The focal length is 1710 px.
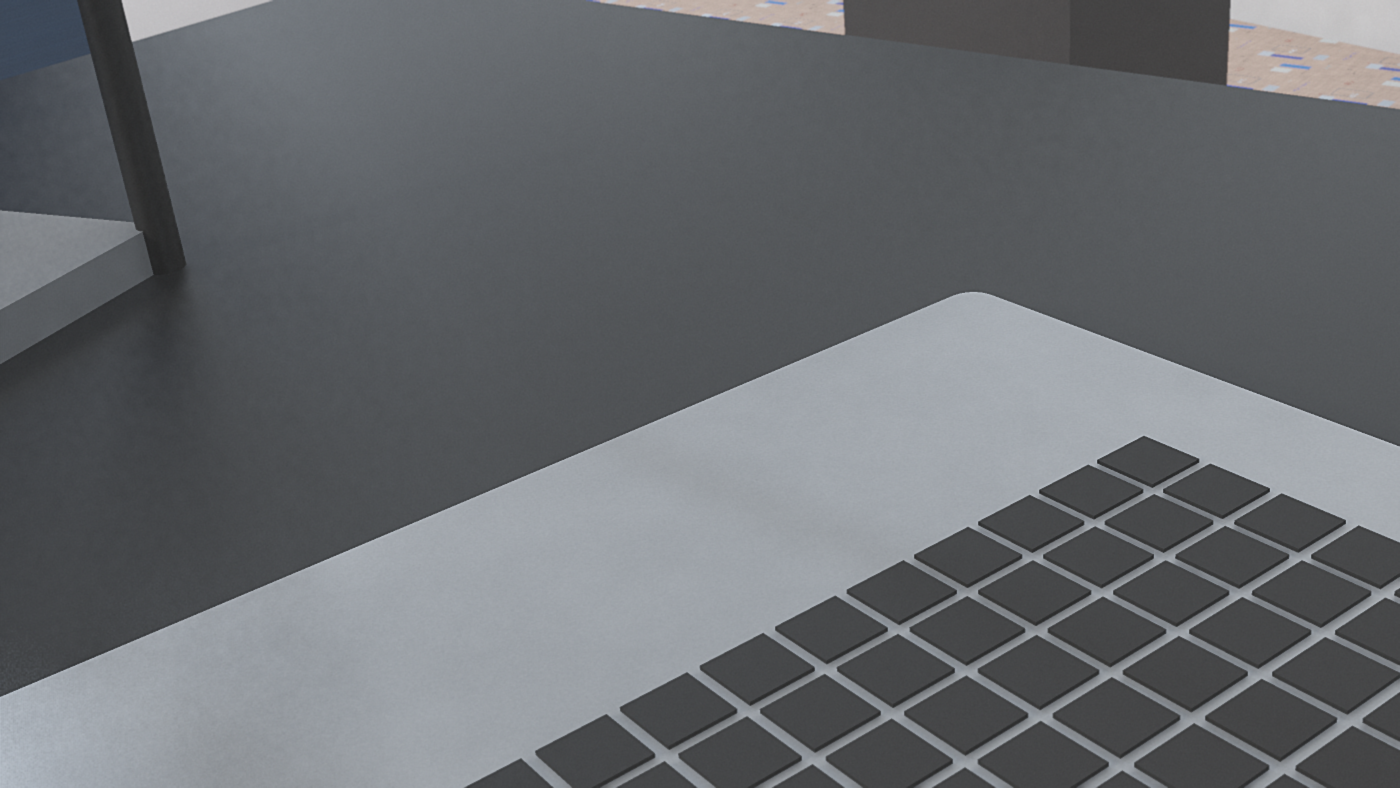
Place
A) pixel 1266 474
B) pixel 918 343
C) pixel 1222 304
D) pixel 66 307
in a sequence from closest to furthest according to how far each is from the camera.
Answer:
1. pixel 1266 474
2. pixel 918 343
3. pixel 1222 304
4. pixel 66 307

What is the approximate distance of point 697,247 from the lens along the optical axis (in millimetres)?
566

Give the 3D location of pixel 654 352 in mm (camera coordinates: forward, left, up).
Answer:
(496, 13, 12)

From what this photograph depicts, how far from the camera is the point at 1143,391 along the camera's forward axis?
0.421 metres

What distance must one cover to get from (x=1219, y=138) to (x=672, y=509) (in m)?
0.317

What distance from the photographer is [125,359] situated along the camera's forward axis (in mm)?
527

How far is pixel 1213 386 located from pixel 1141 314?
0.235 feet

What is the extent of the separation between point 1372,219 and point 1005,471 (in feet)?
0.696

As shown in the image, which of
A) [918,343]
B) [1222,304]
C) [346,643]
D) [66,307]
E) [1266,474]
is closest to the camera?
[346,643]

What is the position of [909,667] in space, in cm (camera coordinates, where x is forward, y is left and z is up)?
(32.8, -4.0, -5.2)

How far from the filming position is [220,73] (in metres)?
0.825

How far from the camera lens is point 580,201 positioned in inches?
24.28

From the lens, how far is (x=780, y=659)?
33.4 centimetres

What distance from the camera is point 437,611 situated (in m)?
0.363

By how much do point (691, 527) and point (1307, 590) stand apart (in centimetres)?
13.0

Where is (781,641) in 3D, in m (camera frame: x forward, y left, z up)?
(0.341, -0.016, -0.049)

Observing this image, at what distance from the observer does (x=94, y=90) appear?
2.686 feet

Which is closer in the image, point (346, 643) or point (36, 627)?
point (346, 643)

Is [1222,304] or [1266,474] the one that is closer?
[1266,474]

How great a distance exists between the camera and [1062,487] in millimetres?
382

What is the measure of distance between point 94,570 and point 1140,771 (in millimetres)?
253

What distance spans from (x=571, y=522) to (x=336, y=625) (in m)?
0.059

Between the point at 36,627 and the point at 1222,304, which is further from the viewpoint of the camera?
the point at 1222,304
